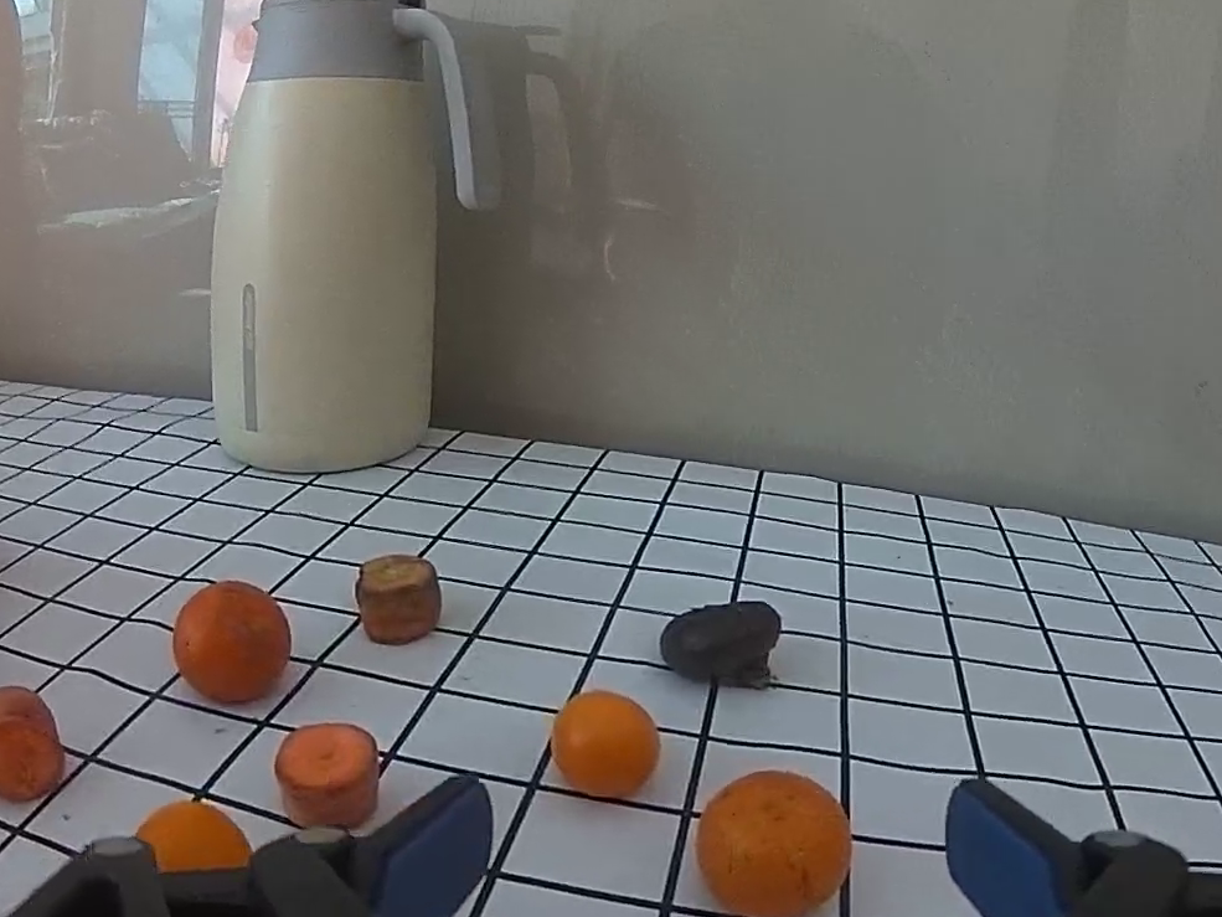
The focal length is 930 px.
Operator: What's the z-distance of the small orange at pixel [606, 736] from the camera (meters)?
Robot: 0.258
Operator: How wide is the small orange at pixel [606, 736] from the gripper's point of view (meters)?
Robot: 0.031
